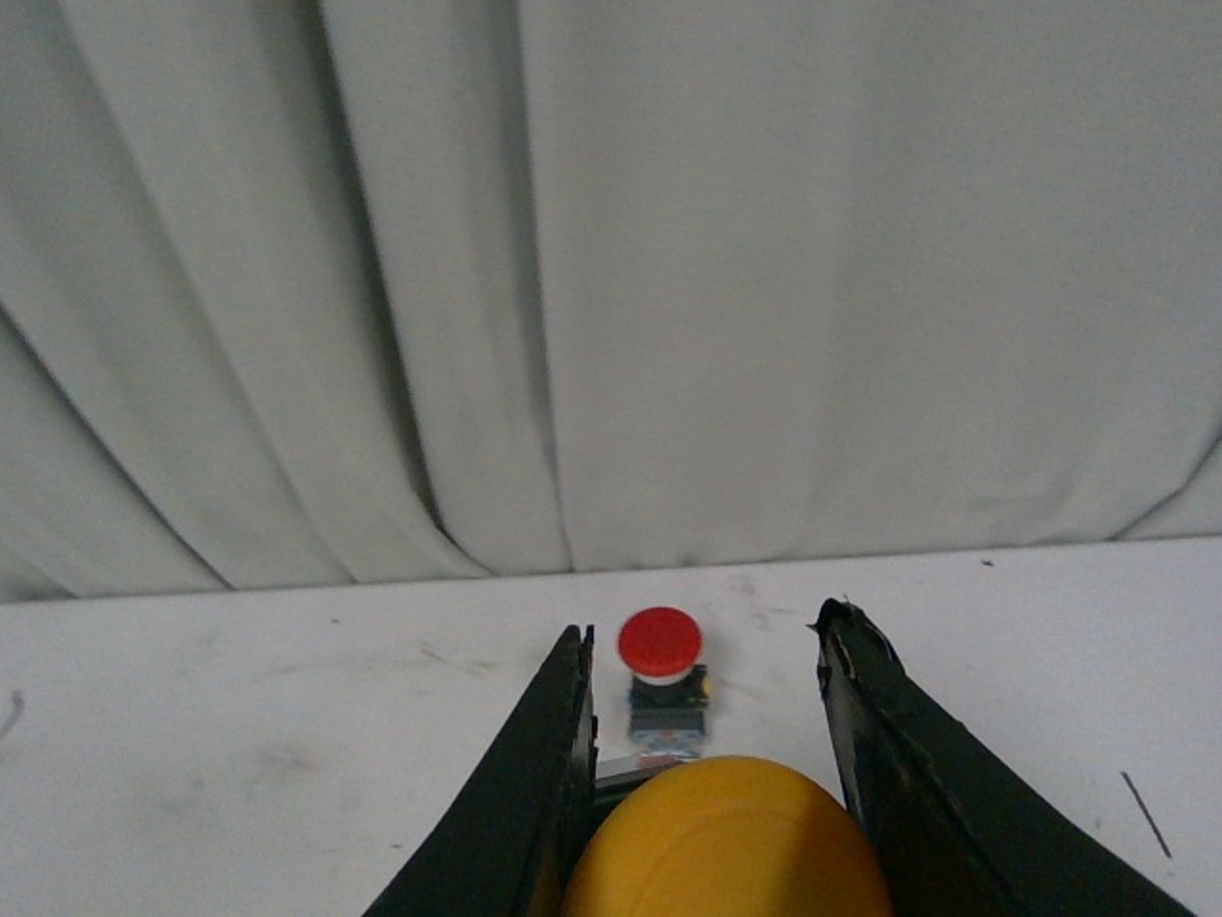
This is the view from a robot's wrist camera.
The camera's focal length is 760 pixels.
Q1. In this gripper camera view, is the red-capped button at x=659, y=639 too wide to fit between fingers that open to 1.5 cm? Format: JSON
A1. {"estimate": true}

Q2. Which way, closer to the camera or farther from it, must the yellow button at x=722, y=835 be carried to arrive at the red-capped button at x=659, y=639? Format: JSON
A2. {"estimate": "farther"}

